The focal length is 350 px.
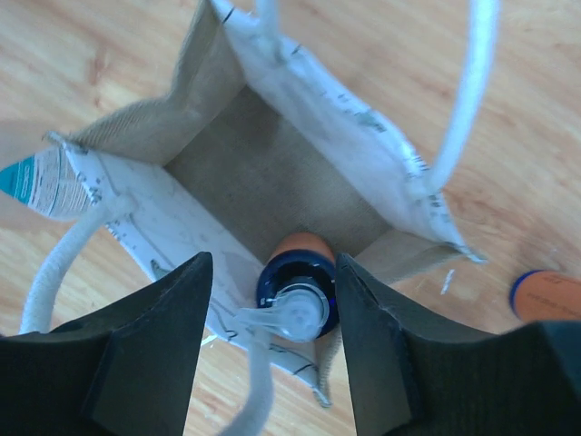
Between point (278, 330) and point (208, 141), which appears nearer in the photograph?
point (278, 330)

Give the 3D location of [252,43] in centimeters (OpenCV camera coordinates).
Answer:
(-2.2, -10.8, 22.0)

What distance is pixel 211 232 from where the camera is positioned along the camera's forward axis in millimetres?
305

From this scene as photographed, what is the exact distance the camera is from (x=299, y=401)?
35.2 cm

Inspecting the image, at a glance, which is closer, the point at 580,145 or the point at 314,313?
the point at 314,313

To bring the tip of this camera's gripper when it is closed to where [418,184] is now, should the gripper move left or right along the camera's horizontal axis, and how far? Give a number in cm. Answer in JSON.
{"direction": "right", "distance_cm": 7.7}

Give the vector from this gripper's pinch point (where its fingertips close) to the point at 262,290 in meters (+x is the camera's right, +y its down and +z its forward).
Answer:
(-0.008, 0.024, 0.056)

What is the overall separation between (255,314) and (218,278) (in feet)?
0.260

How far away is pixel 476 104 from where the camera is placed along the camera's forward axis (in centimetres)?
14.9

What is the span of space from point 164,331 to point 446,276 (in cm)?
31.2

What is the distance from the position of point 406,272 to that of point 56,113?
14.18 inches

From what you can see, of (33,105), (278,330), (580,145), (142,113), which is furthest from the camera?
(33,105)

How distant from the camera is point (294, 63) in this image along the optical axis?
0.671 ft

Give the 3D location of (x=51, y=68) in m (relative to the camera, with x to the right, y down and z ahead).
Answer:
(-0.236, -0.146, 0.348)

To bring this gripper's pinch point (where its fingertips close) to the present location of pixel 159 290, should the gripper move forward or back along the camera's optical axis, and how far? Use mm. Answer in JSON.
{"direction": "back", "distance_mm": 48}

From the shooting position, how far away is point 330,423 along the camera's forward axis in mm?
351

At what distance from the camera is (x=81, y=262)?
0.356m

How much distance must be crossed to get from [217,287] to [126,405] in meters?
0.159

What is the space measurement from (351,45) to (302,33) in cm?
4.8

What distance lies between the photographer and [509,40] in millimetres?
327

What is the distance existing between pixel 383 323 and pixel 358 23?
332mm

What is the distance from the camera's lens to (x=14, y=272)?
1.180 feet

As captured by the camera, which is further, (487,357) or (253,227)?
(253,227)

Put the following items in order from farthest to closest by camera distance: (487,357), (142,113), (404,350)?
(142,113)
(404,350)
(487,357)

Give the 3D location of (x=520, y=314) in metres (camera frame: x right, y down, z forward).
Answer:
(0.214, 0.091, 0.321)

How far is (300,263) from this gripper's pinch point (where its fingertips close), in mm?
63

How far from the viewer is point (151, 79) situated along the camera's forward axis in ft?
1.131
